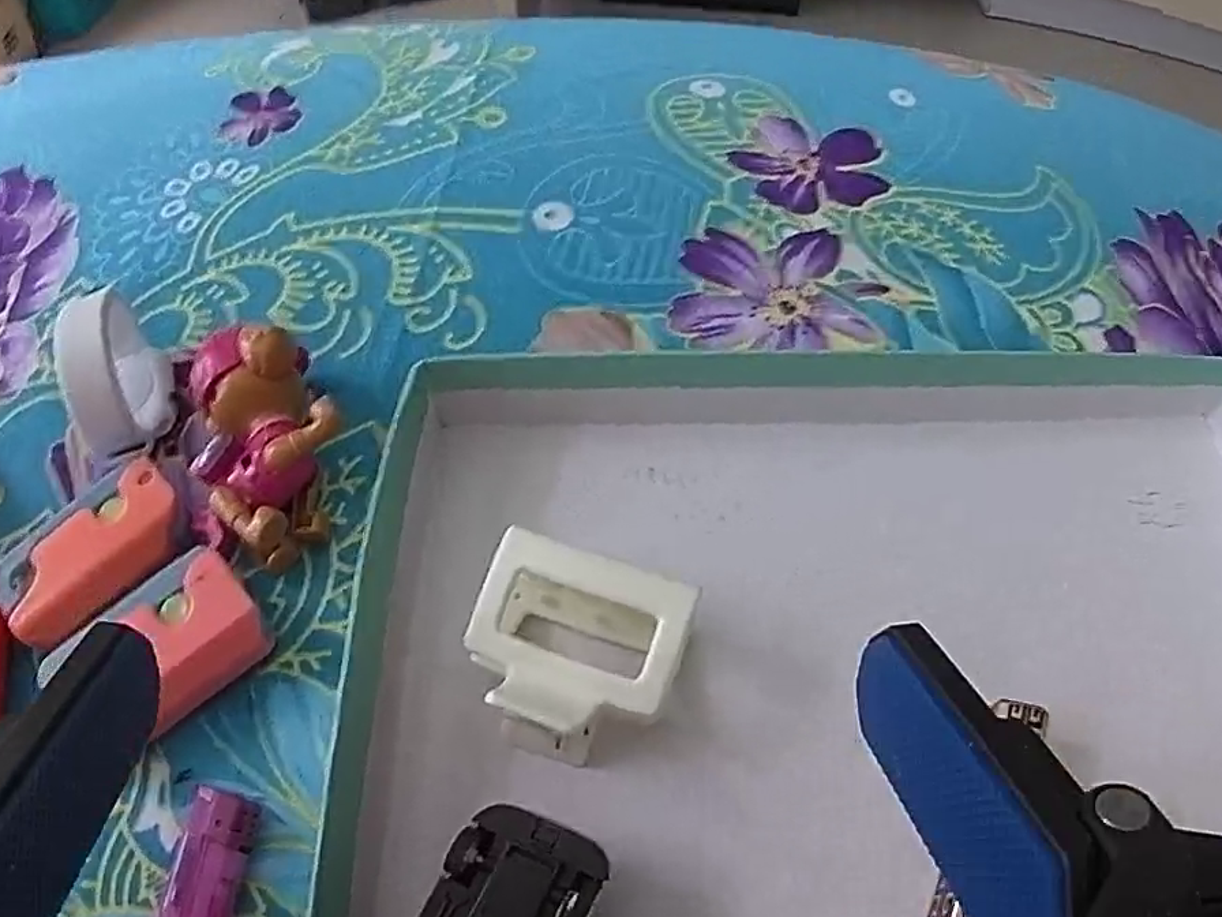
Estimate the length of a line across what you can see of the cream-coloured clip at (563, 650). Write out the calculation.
Actual span ≈ 5.2 cm
Opposite edges: (470, 619), (673, 688)
Span in pixels = √((673 − 470)² + (688 − 619)²) = 214 px
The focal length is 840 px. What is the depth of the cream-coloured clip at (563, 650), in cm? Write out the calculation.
Depth = focal length × actual span / span in pixels = 840 × 5.2 / 214 = 20.4 cm
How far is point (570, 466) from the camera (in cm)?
25.3
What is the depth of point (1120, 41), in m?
1.097
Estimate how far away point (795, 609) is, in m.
0.217
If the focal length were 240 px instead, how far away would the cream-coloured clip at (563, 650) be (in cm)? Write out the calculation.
Depth = focal length × actual span / span in pixels = 240 × 5.2 / 214 = 5.8 cm
